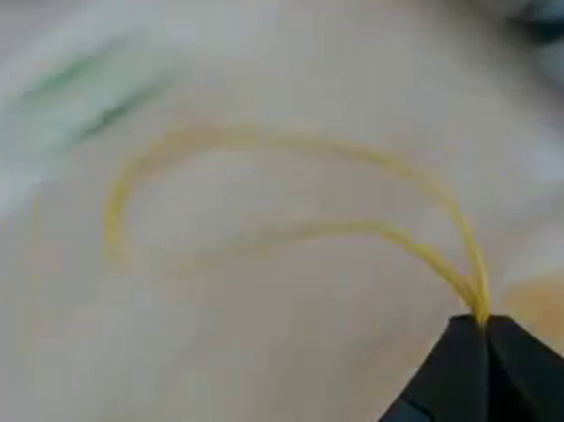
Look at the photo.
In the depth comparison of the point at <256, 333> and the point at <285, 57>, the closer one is the point at <256, 333>.
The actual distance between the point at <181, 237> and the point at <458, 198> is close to 22 cm.
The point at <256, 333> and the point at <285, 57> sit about 19 cm from each other.
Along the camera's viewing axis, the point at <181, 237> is 33 cm out.
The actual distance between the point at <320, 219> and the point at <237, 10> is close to 15 cm.
